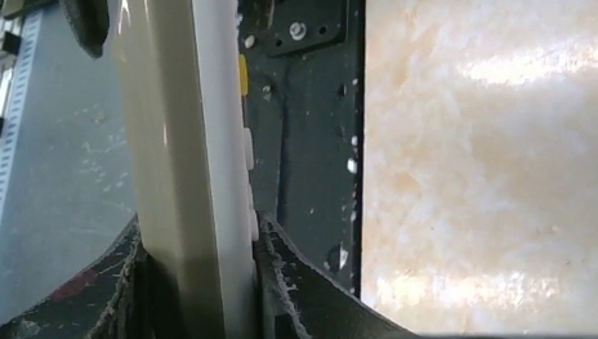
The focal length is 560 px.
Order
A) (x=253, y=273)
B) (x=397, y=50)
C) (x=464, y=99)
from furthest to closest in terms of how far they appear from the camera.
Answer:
(x=397, y=50)
(x=464, y=99)
(x=253, y=273)

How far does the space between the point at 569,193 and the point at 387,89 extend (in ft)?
0.434

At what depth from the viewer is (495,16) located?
368 millimetres

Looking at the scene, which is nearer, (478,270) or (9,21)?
(478,270)

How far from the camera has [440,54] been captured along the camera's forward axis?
1.254 feet

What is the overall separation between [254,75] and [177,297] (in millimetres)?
370

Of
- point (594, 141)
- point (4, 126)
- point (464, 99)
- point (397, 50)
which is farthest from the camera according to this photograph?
point (4, 126)

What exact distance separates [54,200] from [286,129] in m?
0.301

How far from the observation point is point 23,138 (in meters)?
0.645

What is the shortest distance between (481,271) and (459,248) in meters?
0.018

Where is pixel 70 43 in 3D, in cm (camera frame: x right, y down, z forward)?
(-27.7, -15.3, 64.0)

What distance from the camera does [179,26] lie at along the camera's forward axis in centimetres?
8.0

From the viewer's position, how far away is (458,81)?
371mm

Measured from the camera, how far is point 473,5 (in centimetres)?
37.8

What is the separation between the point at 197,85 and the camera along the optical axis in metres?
0.086

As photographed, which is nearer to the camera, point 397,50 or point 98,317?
point 98,317

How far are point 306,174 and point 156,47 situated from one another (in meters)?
0.334

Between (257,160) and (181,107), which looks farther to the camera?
(257,160)

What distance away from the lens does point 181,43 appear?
3.20 inches

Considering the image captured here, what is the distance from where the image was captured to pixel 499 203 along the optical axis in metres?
0.340

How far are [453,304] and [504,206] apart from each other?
0.209 feet

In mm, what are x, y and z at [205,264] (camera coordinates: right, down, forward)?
(-17, 17, 98)

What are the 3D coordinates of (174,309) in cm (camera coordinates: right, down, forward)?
(-2.3, 2.6, 10.2)
